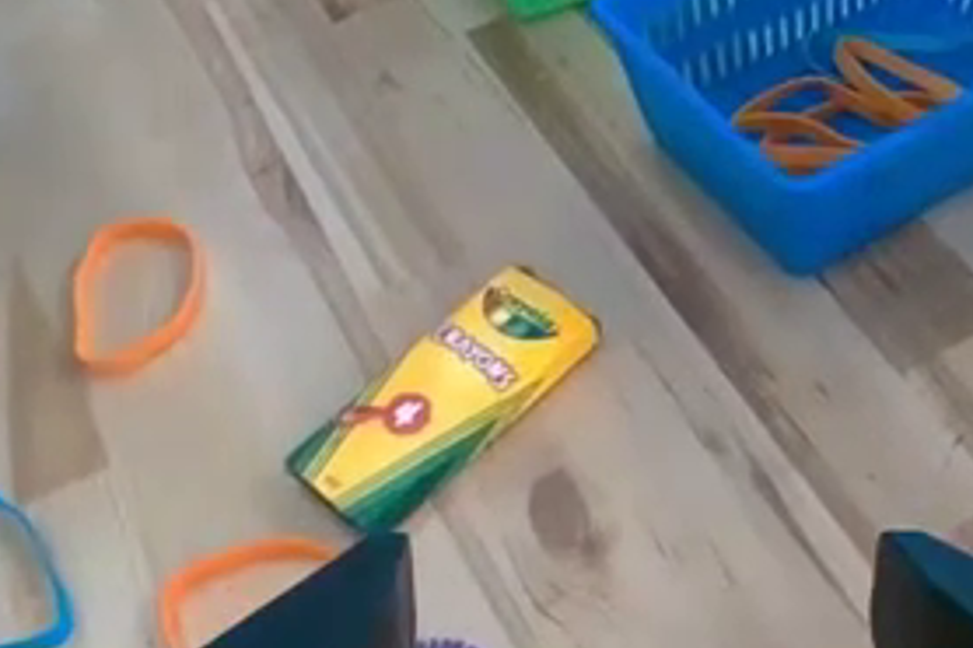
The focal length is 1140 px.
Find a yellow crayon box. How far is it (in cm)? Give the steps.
Location: (477, 373)
Opposite edges: (328, 502), (562, 297)
Size in the image = √((562 - 328)² + (502 - 297)²) = 311 px
Actual size ≈ 9.6 cm
Depth = focal length × actual size / size in the image = 1140 × 9.6 / 311 = 35.2 cm
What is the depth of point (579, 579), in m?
0.314
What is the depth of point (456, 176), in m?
0.416
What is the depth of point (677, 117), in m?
0.360
